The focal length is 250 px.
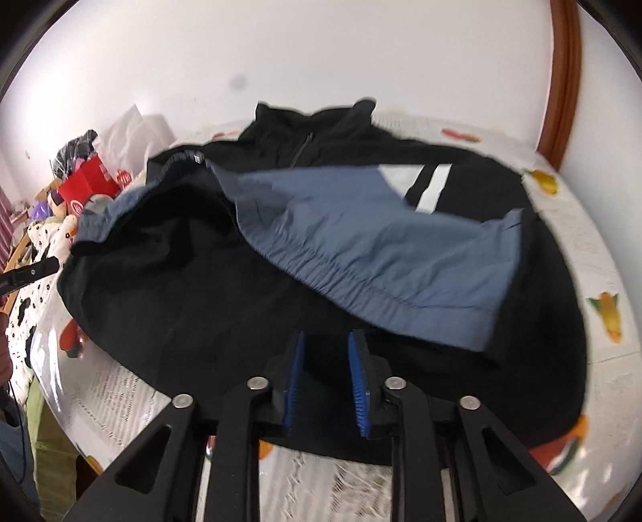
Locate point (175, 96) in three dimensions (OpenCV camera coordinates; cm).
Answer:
(-39.3, -45.9, 44.1)

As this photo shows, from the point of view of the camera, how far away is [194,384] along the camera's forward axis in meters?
0.14

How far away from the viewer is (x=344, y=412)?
128 millimetres

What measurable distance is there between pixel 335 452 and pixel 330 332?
0.251 feet

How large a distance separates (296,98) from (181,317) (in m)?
0.49

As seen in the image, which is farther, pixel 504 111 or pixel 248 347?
pixel 504 111

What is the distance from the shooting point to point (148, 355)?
0.15m

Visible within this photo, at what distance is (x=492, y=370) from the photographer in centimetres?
12.4

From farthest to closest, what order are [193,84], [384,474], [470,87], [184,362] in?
[193,84] > [470,87] > [184,362] > [384,474]

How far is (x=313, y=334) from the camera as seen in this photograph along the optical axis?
158 mm

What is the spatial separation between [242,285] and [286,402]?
0.13m

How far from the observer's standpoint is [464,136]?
0.39 metres

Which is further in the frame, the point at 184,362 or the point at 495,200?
the point at 495,200

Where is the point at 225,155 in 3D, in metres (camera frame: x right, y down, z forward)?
(-0.160, -0.187, 0.347)

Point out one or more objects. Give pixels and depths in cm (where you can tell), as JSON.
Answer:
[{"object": "grey-blue panel", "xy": [381, 244]}, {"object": "jacket", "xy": [180, 289], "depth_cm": 18.9}]

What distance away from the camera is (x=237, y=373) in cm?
14.6

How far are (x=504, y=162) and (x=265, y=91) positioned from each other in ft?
1.64

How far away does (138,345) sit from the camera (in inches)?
6.19
